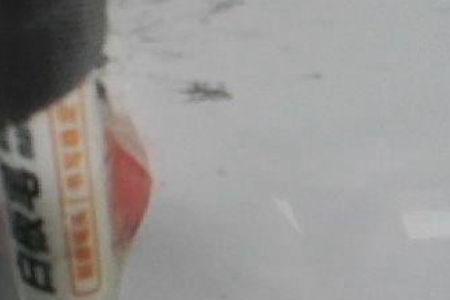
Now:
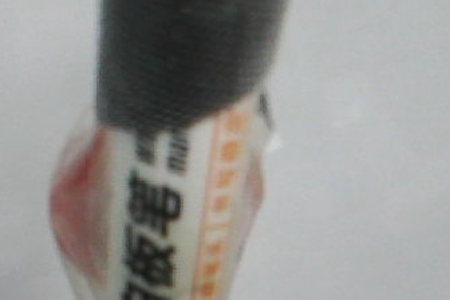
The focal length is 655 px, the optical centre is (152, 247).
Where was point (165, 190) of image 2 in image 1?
moved
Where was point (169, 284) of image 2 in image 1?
moved
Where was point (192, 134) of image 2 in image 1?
moved
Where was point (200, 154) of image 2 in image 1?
moved
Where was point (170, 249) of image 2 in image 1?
moved
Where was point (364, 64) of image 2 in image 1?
out of view
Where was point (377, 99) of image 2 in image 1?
out of view
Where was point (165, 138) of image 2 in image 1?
moved
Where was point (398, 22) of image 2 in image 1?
out of view
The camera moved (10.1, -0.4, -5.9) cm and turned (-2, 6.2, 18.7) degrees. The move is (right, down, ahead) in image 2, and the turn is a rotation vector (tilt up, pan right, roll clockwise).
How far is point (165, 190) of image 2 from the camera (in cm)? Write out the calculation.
In image 1: it moved, so can't triangulate
Depth ~ 7.0 cm
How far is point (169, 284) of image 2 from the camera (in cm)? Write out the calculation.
In image 1: it moved, so can't triangulate
Depth ~ 7.8 cm
